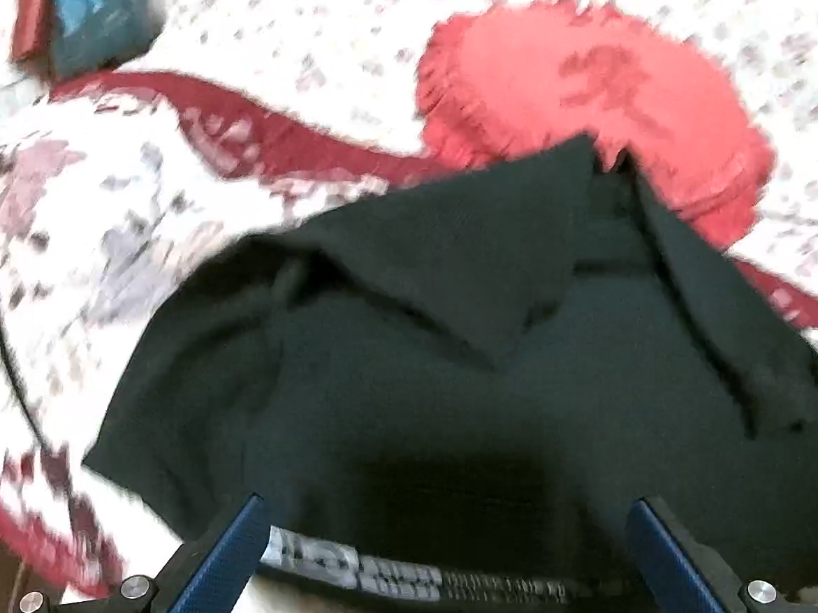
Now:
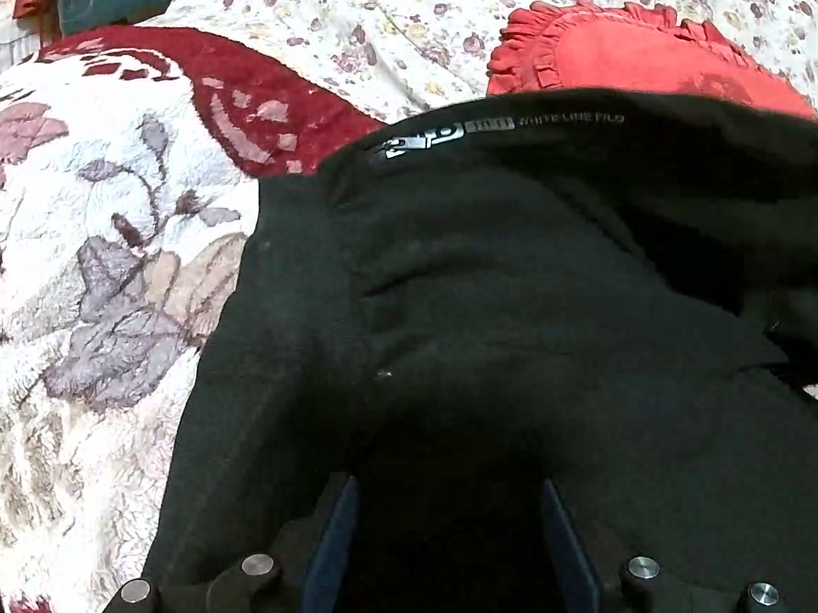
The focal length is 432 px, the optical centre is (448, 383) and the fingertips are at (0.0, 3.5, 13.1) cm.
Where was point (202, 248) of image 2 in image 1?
[189, 232]
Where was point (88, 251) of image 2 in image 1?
[109, 238]
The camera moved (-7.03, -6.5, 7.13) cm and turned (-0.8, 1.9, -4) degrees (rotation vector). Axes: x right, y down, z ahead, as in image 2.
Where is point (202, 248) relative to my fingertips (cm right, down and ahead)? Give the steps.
Same point in image 1: (189, 232)
Lens distortion: too large to triangulate
Estimated depth ≈ 20.1 cm
Right of the camera ≈ -13.5 cm
Down from the camera ≈ -7.5 cm
Offset = (right, down, depth) − fingertips = (-13.5, -7.5, 20.1) − (0.0, 3.5, 13.1) = (-13.5, -11.0, 7.0) cm
If I closed now, would that point be between the fingertips? no
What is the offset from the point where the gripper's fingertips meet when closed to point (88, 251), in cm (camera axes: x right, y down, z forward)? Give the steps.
Same point in image 1: (109, 238)
Lens distortion: too large to triangulate
Estimated depth ≈ 16.4 cm
Right of the camera ≈ -19.4 cm
Down from the camera ≈ -7.1 cm
Offset = (right, down, depth) − fingertips = (-19.4, -7.1, 16.4) − (0.0, 3.5, 13.1) = (-19.4, -10.6, 3.3) cm
If I closed now, would that point be between the fingertips? no
